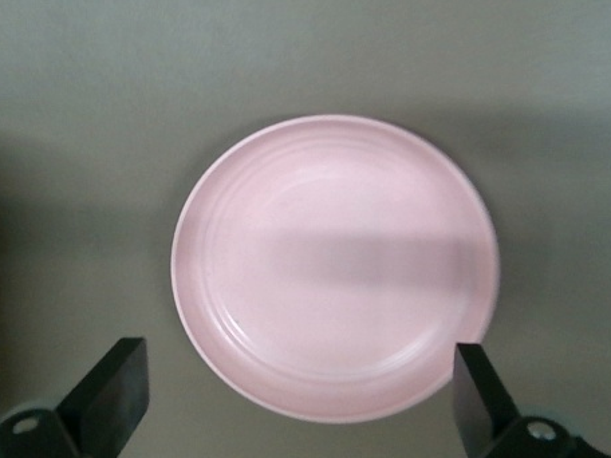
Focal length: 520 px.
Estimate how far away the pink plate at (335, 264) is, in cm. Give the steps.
Physical span ≈ 20.6 cm
Edge pixels: (170, 269), (499, 269)
Span in pixels = 499 − 170 = 329 px
Distance from the camera = focal length × physical span ÷ span in pixels = 520 × 20.6 ÷ 329 = 32.6 cm
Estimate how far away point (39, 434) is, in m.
0.102
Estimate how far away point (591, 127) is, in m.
0.318
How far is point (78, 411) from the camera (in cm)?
11.5
